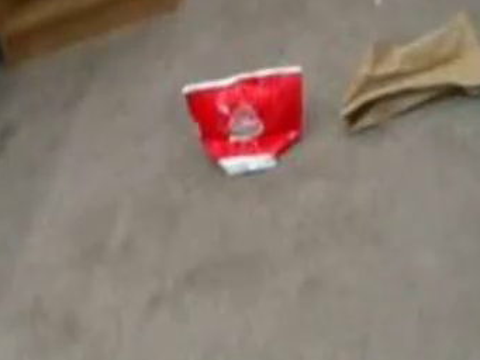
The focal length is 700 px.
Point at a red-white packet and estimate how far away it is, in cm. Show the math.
Pixel: (248, 114)
Endpoints: (200, 132), (302, 112)
Apparent size = √((302 - 200)² + (132 - 112)²) = 104 px
Real size ≈ 14.1 cm
Depth = focal length · real size / apparent size = 700 · 14.1 / 104 = 94.9 cm
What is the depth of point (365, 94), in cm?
86.8
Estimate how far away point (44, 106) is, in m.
1.308
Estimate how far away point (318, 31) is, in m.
1.092
